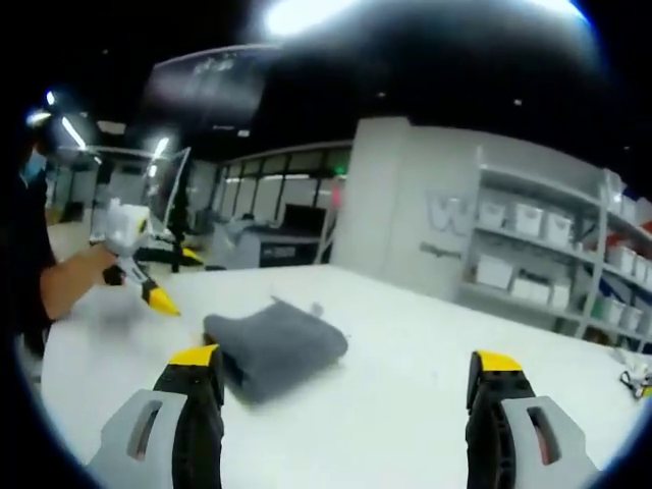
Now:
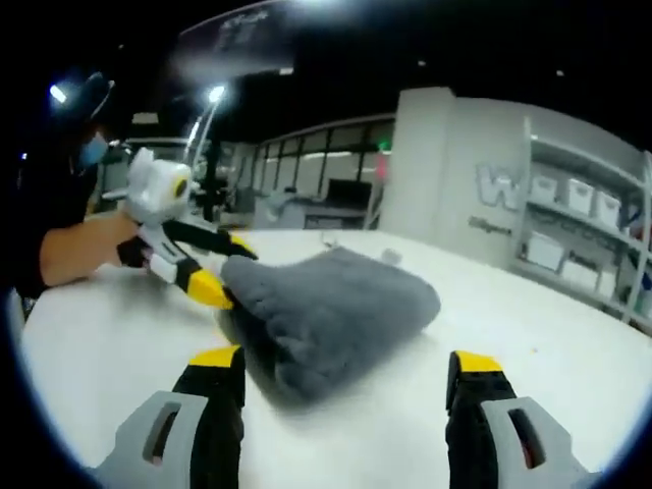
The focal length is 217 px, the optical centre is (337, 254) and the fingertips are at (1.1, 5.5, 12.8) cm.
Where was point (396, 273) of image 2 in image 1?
[316, 323]
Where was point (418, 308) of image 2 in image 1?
[325, 349]
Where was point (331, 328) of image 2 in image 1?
[270, 360]
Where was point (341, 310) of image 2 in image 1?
[276, 348]
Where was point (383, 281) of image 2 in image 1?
[305, 330]
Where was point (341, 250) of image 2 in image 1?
[281, 303]
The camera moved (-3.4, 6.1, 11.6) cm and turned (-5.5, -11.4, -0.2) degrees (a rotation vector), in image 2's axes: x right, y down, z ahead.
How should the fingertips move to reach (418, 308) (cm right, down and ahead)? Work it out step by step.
Match in image 1: (325, 349)
Lens distortion: too large to triangulate
Depth by eye ≈ 19.2 cm
Right of the camera ≈ 7.6 cm
Down from the camera ≈ 5.1 cm
From the fingertips = (right, down, depth) − fingertips = (7.6, 5.1, 19.2) − (1.1, 5.5, 12.8) = (6.5, -0.4, 6.4) cm
Between the fingers? no
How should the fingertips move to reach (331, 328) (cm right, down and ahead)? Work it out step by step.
Match in image 1: (270, 360)
Lens distortion: too large to triangulate
Depth by eye ≈ 13.4 cm
Right of the camera ≈ -0.4 cm
Down from the camera ≈ 4.8 cm
From the fingertips = (right, down, depth) − fingertips = (-0.4, 4.8, 13.4) − (1.1, 5.5, 12.8) = (-1.5, -0.7, 0.6) cm
Between the fingers? maybe
